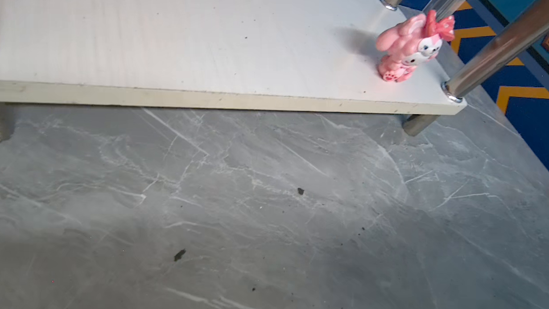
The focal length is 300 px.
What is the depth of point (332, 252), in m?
0.27
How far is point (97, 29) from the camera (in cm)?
20.9
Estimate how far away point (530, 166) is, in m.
0.50
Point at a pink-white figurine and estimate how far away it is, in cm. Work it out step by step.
Position in the image: (412, 41)
Opposite edges: (404, 21), (424, 61)
Apparent size = √((424 − 404)² + (61 − 21)²) = 45 px
Actual size ≈ 4.2 cm
Depth = focal length × actual size ÷ apparent size = 300 × 4.2 ÷ 45 = 28.0 cm
